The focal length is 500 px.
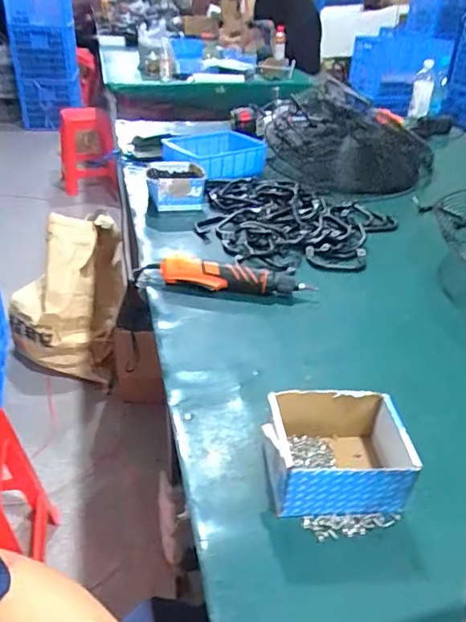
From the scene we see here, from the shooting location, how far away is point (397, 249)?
97.4 centimetres

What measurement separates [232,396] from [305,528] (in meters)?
0.197

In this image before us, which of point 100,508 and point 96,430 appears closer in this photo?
point 100,508

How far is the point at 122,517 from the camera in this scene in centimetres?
129.6

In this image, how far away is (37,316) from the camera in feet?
5.162

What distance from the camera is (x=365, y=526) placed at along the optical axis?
489 mm

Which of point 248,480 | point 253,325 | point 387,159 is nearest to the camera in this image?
point 248,480

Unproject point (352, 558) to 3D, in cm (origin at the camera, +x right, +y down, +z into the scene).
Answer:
(11.1, 23.1, 46.3)

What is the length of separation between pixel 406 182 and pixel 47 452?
125.2cm

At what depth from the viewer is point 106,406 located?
1584mm

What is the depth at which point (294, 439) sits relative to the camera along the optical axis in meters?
0.561

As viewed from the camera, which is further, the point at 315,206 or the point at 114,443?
the point at 114,443

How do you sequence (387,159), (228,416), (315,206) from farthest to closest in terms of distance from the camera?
(387,159) > (315,206) > (228,416)

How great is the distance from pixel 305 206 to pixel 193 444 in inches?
24.77

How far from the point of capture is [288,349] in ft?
2.362

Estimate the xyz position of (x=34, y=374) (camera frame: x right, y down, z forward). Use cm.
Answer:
(-66.3, 21.3, 165.8)

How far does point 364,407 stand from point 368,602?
0.191 m

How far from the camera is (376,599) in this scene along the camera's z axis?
435 millimetres

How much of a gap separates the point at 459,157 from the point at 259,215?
2.928 feet

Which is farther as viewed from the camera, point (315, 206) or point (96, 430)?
point (96, 430)

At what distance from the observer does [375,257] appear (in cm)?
95.0

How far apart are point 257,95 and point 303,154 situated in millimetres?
1404

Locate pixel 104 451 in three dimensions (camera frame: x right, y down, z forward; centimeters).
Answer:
(-37.5, 40.7, 144.5)
